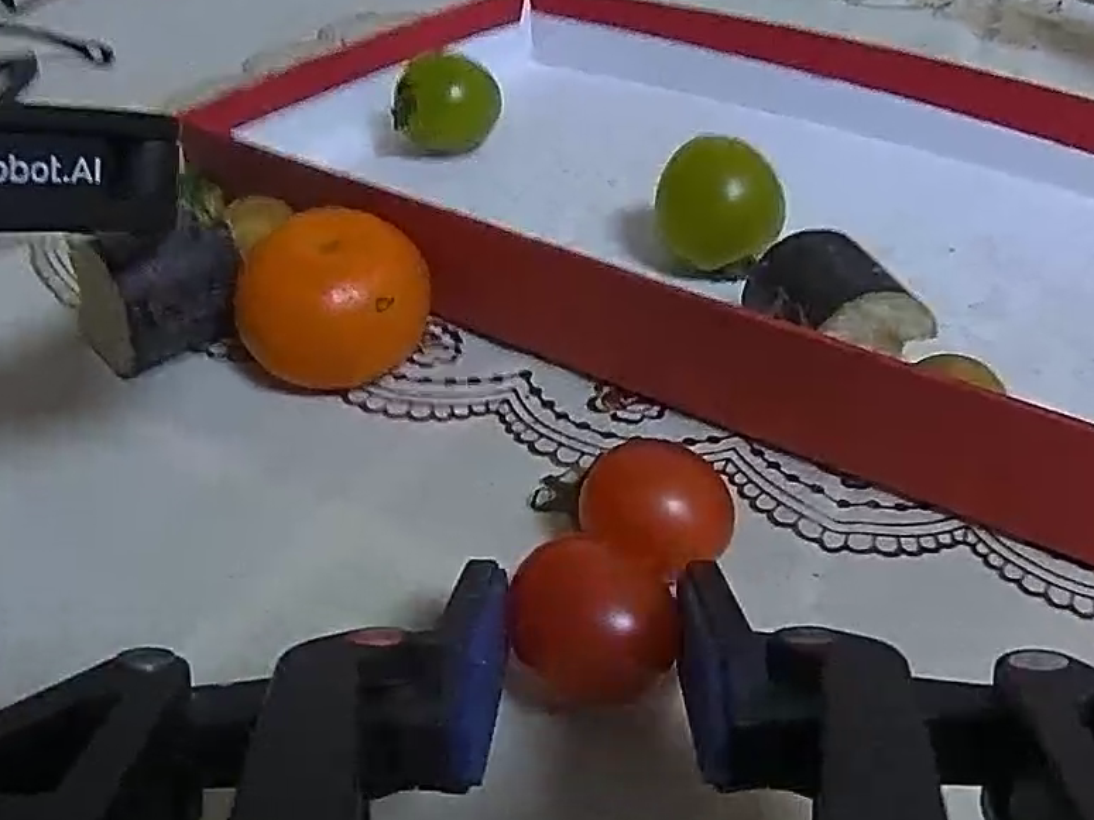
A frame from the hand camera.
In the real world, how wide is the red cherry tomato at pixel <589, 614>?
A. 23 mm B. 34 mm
A. 23 mm
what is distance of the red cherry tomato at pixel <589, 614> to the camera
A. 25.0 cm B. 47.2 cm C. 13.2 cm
C. 13.2 cm
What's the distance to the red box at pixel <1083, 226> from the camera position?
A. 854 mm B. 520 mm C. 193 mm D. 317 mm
D. 317 mm
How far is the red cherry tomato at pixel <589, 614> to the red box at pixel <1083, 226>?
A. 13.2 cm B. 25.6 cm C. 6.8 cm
B. 25.6 cm
